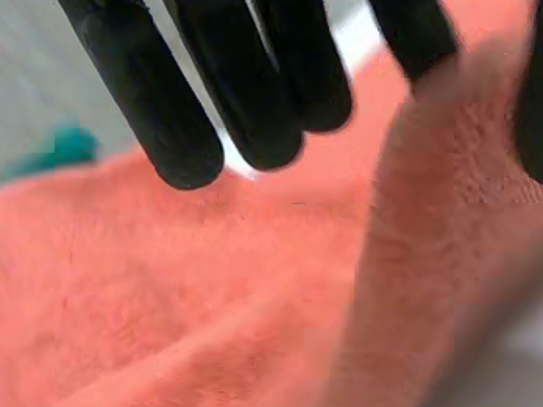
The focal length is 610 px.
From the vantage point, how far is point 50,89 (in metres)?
0.65

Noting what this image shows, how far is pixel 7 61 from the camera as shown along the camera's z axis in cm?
63.7

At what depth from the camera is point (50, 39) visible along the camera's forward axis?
65.0 centimetres

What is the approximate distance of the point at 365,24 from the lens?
2.282 ft

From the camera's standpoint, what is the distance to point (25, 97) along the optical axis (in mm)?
646
